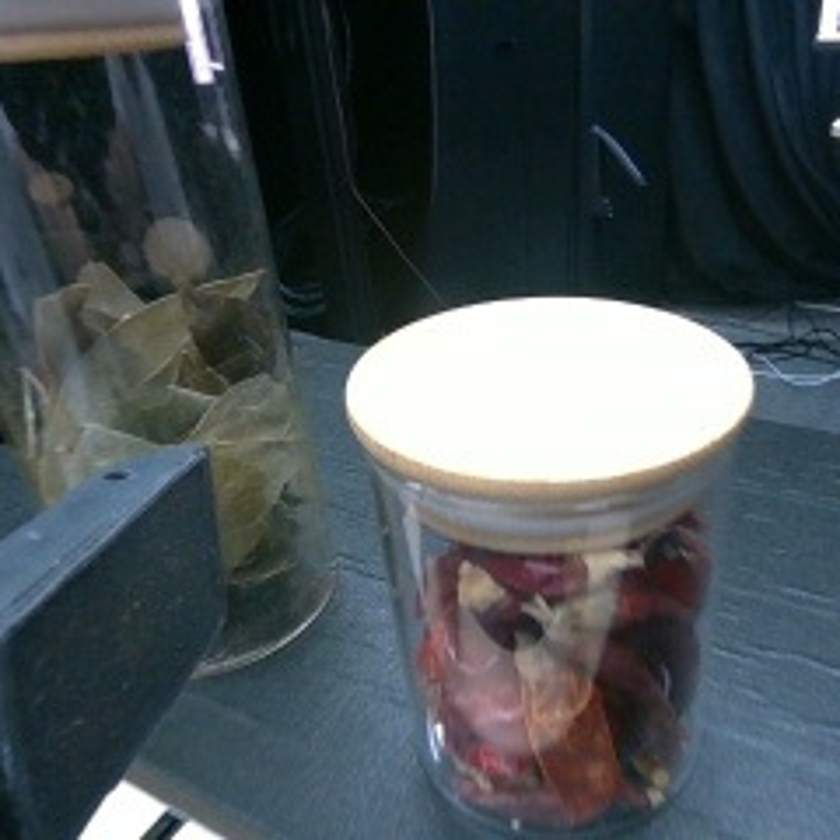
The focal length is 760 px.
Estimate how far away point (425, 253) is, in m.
1.80
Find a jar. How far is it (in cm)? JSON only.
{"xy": [47, 110], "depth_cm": 12.8}
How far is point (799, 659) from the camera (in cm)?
18.0
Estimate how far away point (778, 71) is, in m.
1.94
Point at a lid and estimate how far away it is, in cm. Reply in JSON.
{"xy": [537, 400], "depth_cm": 11.9}
